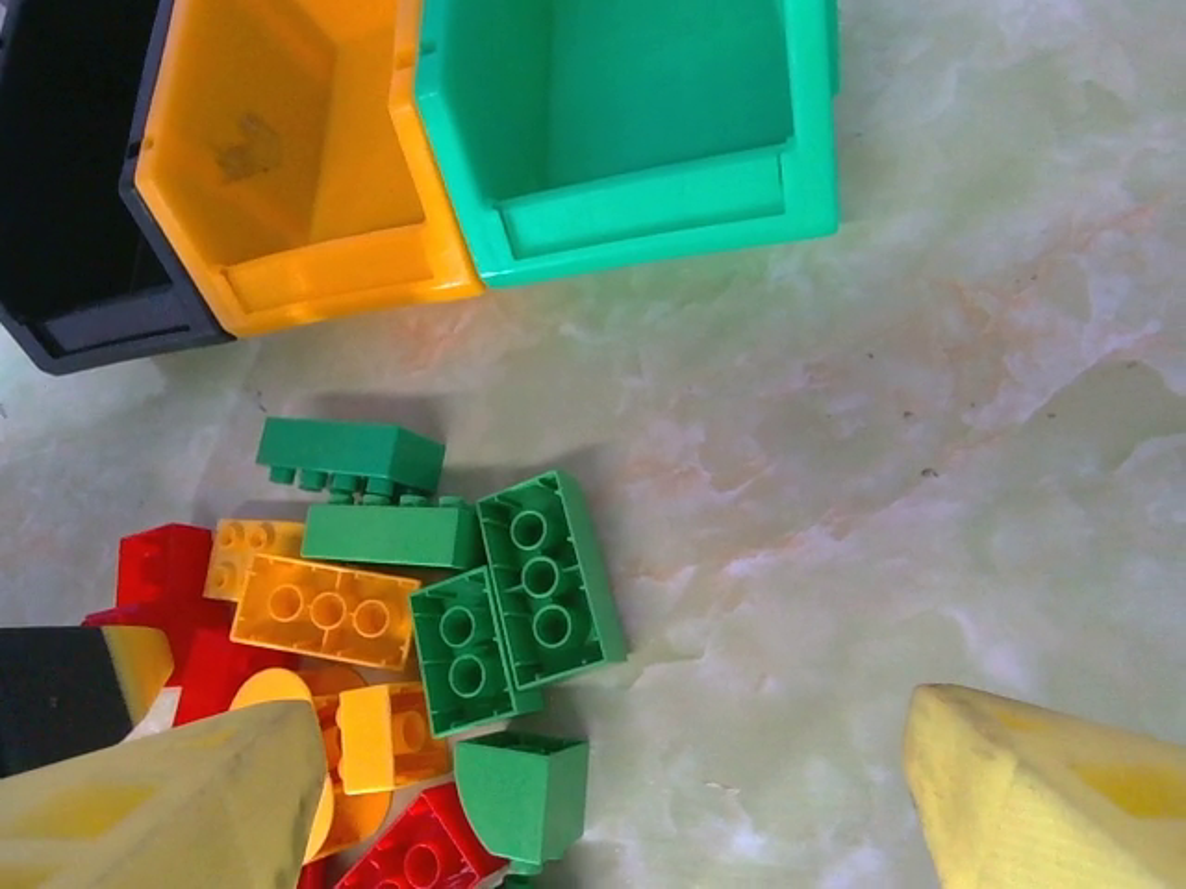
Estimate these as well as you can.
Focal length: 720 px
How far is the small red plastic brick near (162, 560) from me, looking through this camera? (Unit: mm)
The depth of the small red plastic brick near (162, 560) is 291 millimeters.
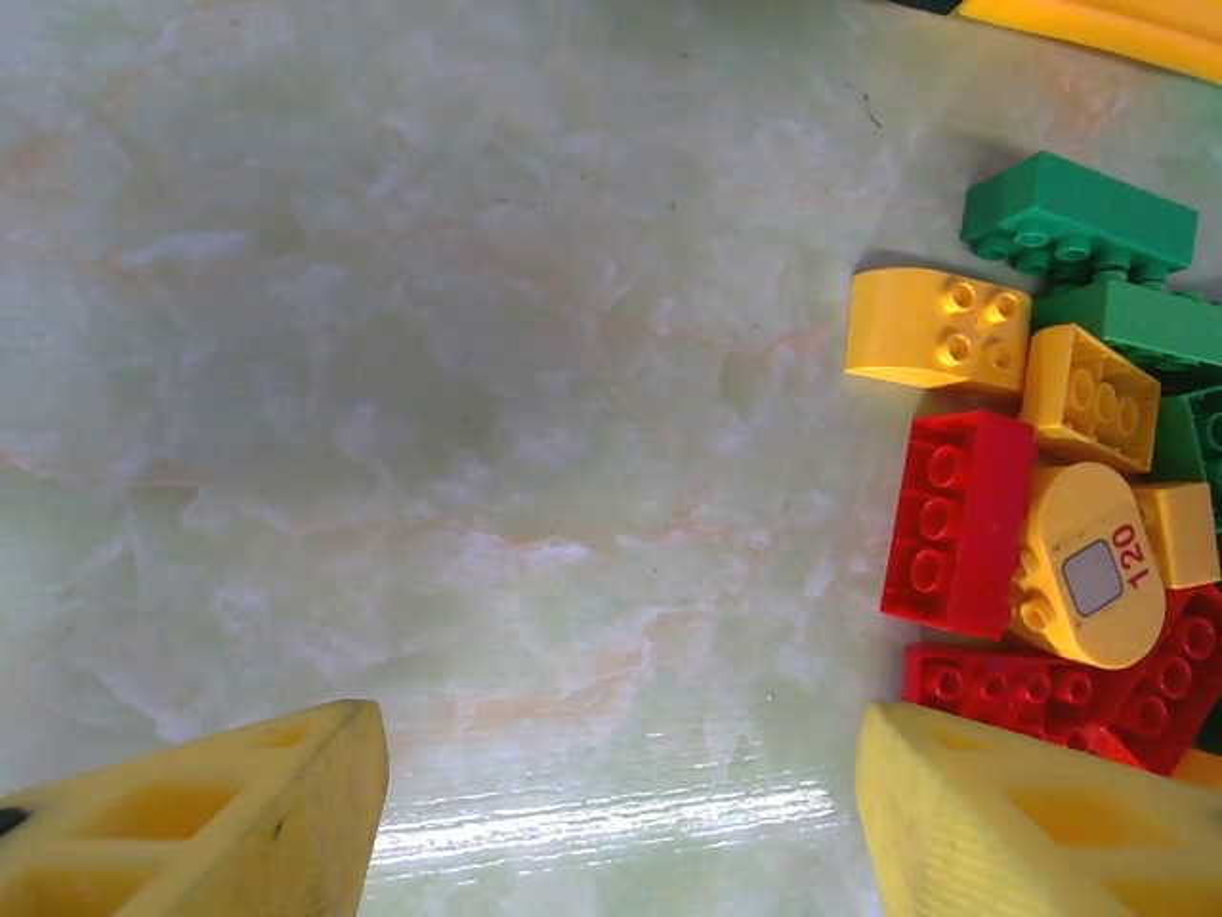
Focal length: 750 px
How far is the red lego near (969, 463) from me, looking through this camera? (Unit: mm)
The depth of the red lego near (969, 463) is 215 millimeters.
